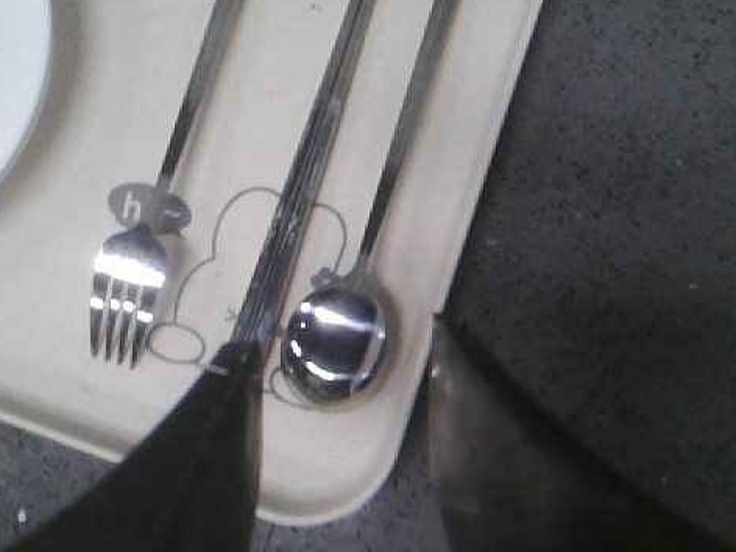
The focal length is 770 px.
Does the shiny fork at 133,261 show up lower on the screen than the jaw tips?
No.

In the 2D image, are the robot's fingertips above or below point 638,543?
Above.

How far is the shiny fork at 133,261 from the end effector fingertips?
18.0 centimeters.

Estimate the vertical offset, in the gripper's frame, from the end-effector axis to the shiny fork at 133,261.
Down by 5.3 centimeters.

